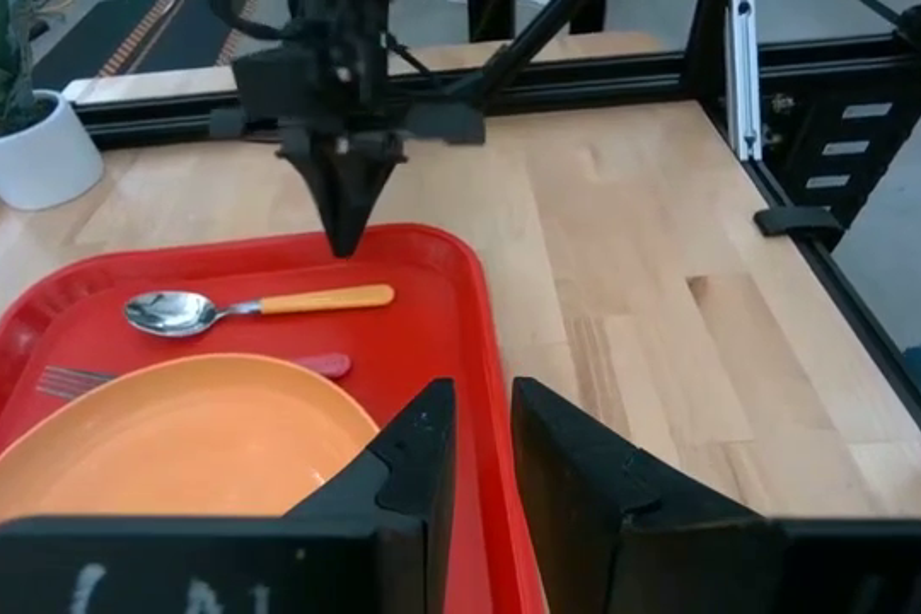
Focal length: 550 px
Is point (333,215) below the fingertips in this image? No
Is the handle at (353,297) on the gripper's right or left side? Left
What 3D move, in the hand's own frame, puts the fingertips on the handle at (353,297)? Left: 6.8 cm, down: 7.1 cm, forward: 28.4 cm
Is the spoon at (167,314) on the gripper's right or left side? Left
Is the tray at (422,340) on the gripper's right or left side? Left
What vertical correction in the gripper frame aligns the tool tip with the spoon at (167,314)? Down: 8.4 cm
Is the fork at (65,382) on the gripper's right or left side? Left
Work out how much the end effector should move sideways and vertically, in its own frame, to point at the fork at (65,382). Left: 26.5 cm, down: 12.0 cm
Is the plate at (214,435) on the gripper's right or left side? Left
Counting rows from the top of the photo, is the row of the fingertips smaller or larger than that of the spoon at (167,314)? Larger
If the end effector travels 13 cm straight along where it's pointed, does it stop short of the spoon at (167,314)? Yes
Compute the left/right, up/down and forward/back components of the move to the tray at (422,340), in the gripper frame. Left: 1.9 cm, down: 9.2 cm, forward: 25.5 cm
